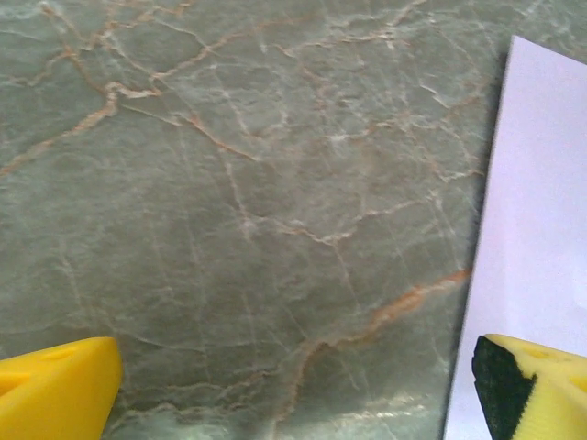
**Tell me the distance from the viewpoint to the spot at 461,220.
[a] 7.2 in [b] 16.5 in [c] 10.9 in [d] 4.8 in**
[d]

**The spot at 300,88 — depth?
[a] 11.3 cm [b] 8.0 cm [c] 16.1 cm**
[a]

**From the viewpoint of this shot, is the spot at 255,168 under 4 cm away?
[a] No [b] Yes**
[a]

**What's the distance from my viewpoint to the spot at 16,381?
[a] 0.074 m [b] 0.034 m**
[a]

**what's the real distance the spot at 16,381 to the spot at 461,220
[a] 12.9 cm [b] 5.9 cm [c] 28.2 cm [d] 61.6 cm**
[a]

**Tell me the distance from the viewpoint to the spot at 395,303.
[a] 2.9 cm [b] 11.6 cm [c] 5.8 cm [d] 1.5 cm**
[b]

